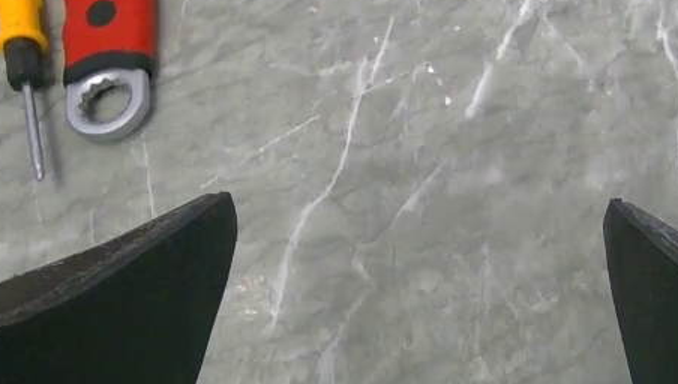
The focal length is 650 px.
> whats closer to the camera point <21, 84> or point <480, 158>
point <480, 158>
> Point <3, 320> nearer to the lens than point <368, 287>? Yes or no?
yes
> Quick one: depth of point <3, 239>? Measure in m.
0.26 m
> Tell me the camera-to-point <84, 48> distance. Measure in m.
0.27 m
